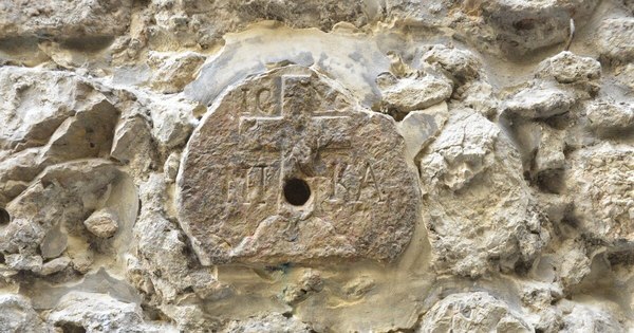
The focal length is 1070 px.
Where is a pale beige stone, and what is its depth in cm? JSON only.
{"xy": [295, 177], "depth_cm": 182.1}
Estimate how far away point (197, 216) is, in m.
1.80
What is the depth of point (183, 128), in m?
1.86
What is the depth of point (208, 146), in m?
1.82
